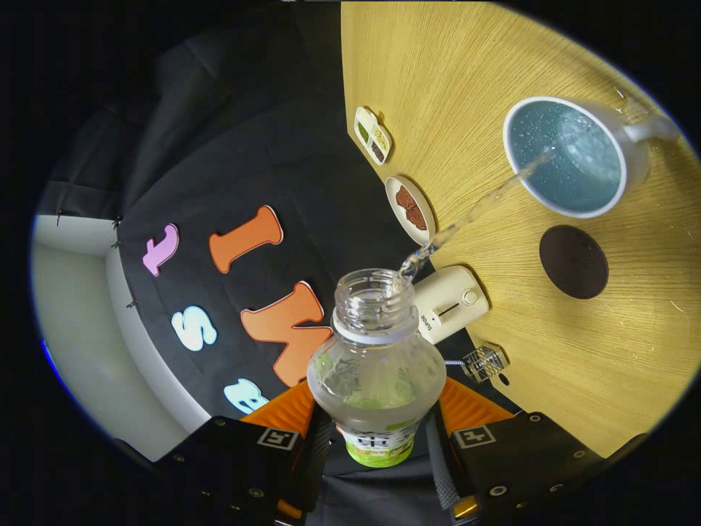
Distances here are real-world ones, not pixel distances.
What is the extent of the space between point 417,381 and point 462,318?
32.8 centimetres

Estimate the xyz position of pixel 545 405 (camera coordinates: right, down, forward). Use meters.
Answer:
(0.380, 0.328, 0.268)

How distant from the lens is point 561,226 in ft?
0.516

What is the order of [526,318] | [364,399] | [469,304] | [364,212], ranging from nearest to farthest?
1. [364,399]
2. [526,318]
3. [469,304]
4. [364,212]

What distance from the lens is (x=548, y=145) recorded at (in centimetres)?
9.5

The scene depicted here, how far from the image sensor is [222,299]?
2.364 ft

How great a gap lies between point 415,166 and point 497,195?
205 mm

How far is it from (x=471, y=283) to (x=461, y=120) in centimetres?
29.6

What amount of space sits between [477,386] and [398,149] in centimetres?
85.0

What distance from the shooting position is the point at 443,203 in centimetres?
37.9

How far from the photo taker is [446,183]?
1.090 ft

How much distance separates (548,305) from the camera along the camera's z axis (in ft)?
0.717

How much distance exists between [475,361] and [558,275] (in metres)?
0.335

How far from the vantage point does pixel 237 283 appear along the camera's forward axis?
2.355ft

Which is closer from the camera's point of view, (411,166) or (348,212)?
(411,166)

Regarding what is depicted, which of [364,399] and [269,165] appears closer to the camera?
[364,399]

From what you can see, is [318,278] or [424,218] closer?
[424,218]

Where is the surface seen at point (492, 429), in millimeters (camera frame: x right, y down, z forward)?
(51, 72, 56)

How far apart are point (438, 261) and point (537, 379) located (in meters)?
0.382

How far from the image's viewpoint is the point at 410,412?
7.7 centimetres

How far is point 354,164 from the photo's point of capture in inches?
27.81

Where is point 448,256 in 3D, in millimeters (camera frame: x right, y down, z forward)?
(205, -18, 472)

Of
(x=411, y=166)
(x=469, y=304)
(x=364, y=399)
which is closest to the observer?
(x=364, y=399)
